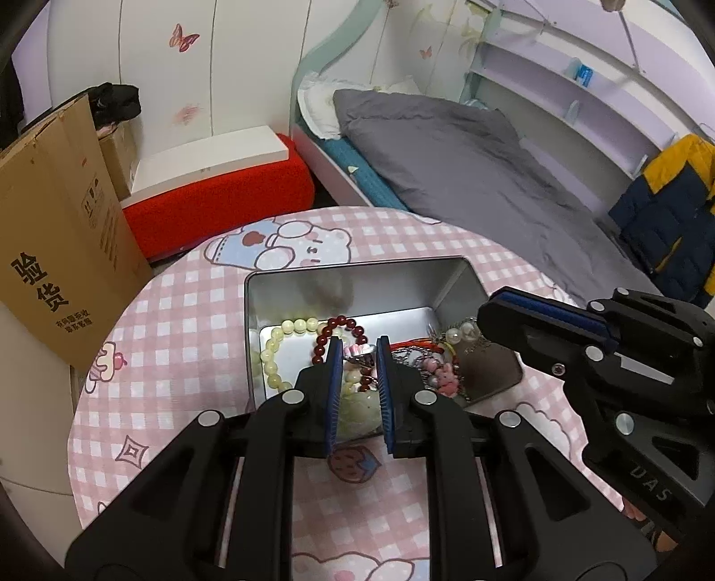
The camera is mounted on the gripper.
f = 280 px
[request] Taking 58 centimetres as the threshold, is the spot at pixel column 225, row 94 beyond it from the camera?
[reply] Yes
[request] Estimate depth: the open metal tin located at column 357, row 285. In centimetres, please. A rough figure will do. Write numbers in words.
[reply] Seventeen centimetres
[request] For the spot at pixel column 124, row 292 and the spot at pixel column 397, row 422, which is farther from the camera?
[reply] The spot at pixel column 124, row 292
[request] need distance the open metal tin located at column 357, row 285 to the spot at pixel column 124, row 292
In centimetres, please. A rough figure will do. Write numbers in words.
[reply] Seventy-five centimetres
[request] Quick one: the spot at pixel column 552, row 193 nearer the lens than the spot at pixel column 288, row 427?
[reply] No
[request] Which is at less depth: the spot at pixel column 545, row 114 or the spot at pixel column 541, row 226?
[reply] The spot at pixel column 541, row 226
